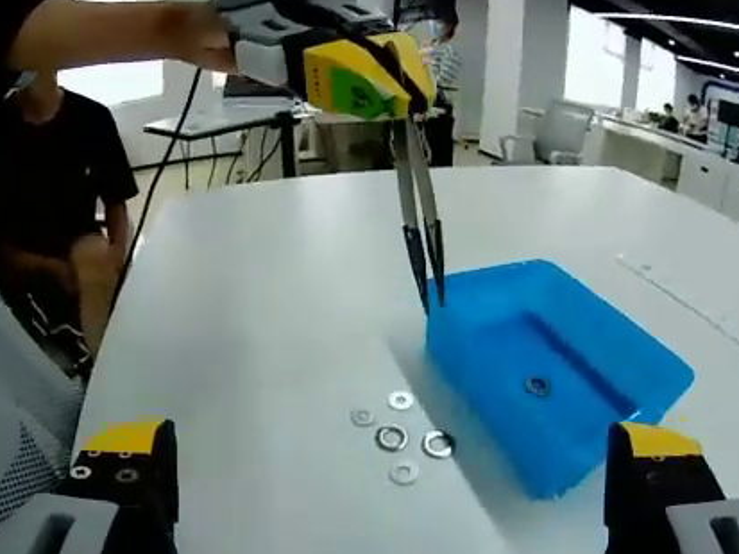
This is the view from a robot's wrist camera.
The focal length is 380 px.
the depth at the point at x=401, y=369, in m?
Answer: 0.261 m
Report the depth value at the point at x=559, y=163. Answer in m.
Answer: 2.024 m
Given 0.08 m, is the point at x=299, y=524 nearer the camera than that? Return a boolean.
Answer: False
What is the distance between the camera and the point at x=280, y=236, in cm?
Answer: 45.5 cm
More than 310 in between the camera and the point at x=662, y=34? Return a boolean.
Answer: False
